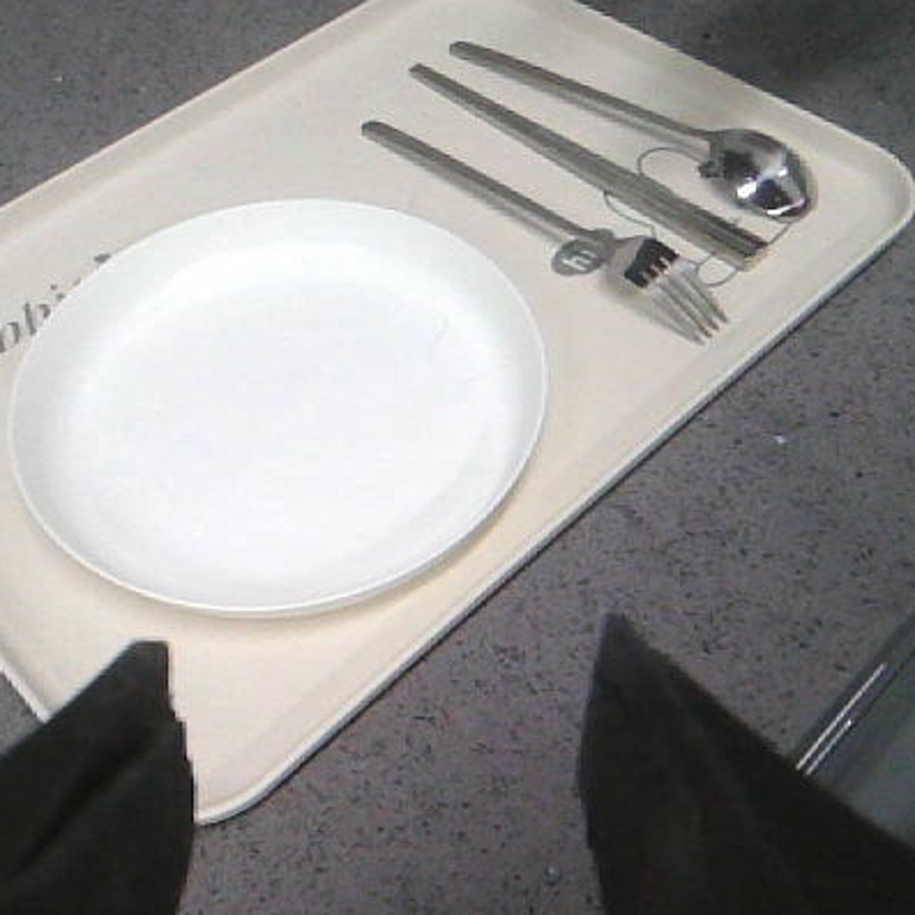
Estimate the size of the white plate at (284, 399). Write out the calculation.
True size ≈ 18.2 cm
Edge pixels: (10, 417), (544, 397)
Apparent size = √((544 - 10)² + (417 - 397)²) = 534 px
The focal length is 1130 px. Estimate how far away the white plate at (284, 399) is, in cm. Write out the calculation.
Depth = focal length · true size / apparent size = 1130 · 18.2 / 534 = 38.5 cm
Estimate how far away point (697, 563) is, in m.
0.353
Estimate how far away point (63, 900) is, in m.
0.080
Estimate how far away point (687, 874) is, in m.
0.092
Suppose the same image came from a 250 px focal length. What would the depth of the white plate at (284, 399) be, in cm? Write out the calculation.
Depth = focal length · true size / apparent size = 250 · 18.2 / 534 = 8.5 cm
